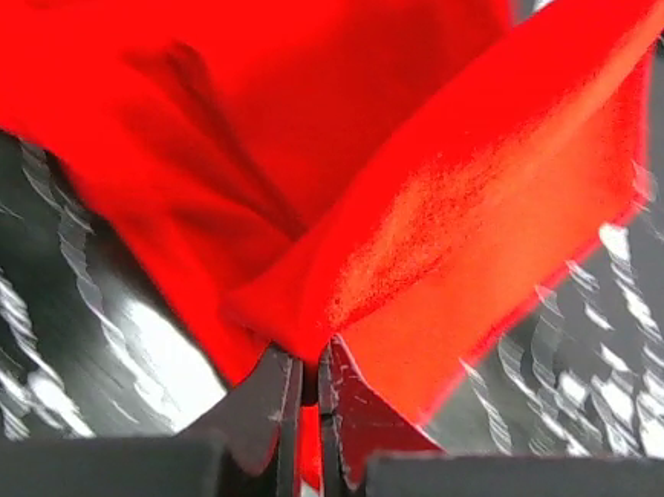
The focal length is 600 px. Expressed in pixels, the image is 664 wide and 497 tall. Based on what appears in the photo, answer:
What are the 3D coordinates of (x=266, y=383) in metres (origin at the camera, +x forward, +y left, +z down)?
(0.106, 0.012, 0.024)

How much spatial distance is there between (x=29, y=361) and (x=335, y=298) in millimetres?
138

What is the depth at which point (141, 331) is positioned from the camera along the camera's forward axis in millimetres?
229

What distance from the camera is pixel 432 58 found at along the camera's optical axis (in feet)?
0.930

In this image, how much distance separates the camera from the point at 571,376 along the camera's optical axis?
360 mm

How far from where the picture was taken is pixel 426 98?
0.917ft

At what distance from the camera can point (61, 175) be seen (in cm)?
21.3

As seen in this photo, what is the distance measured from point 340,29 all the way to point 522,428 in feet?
0.782

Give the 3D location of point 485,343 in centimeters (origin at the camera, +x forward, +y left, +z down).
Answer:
(31.6, -8.1, 5.0)

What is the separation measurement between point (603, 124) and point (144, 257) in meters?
0.213

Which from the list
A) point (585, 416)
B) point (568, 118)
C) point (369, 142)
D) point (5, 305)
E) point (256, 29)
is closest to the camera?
point (568, 118)

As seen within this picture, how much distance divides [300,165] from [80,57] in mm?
90

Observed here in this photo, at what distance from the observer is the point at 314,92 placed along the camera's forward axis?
254 mm

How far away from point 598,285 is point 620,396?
8.0 cm

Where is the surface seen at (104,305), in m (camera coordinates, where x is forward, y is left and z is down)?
(0.222, 0.086, 0.021)

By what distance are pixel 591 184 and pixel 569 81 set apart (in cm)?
13.3

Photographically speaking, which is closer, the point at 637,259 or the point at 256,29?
the point at 256,29

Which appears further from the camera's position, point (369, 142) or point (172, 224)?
point (369, 142)

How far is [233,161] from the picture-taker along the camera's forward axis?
235mm

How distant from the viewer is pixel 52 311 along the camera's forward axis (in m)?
0.213

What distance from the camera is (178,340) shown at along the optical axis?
0.236 m

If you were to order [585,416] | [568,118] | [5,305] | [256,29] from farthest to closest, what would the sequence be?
[585,416]
[256,29]
[5,305]
[568,118]

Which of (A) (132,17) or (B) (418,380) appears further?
(B) (418,380)
